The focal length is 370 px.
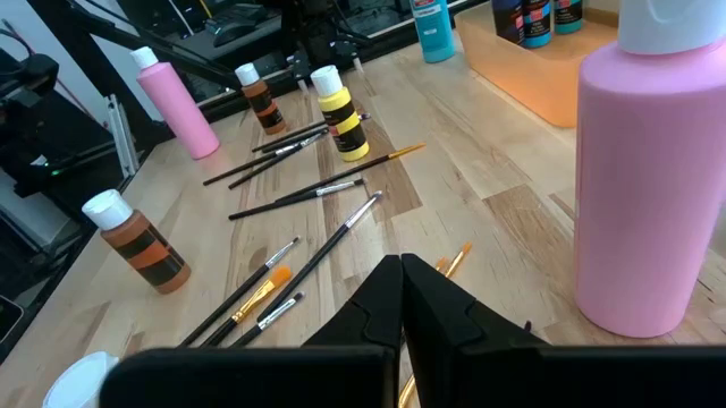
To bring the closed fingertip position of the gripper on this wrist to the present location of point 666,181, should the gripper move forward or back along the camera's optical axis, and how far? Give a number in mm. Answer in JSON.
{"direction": "forward", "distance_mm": 19}

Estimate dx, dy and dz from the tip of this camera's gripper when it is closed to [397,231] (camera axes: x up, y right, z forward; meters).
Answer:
(-0.005, 0.012, 0.192)

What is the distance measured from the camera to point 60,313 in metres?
0.364

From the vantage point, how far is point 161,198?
1.634 ft

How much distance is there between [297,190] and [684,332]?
1.078 ft

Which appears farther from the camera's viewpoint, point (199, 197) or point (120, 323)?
point (199, 197)

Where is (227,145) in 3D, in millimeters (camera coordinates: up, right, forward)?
(91, -224, 573)

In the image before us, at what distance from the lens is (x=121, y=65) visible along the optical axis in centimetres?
63.1

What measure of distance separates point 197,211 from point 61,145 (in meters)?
0.533

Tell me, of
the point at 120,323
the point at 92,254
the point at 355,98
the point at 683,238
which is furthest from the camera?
the point at 355,98

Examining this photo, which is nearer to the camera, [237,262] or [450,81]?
[237,262]

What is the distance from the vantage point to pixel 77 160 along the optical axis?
71.7 centimetres

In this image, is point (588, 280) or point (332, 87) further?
point (332, 87)

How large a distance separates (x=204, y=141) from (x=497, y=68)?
0.426 m

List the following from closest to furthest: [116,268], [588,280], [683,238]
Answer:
1. [683,238]
2. [588,280]
3. [116,268]

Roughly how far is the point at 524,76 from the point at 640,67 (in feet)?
0.858

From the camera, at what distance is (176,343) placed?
0.282 metres

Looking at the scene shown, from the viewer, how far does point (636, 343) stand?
7.26 inches

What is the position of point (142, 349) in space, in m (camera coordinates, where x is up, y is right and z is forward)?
(-0.116, -0.181, 0.289)

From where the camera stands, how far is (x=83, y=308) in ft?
1.172

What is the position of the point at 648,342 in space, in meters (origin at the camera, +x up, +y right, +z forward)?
(-0.070, 0.140, 0.183)

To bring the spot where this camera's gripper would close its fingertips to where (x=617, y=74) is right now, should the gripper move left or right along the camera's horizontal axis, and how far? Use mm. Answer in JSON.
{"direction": "right", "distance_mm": 72}

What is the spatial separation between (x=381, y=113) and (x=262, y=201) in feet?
0.634

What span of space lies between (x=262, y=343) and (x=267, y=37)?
92.8 centimetres

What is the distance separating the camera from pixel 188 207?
17.77 inches

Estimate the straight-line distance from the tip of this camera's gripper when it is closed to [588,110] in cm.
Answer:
9.0

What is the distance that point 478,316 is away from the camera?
0.067 meters
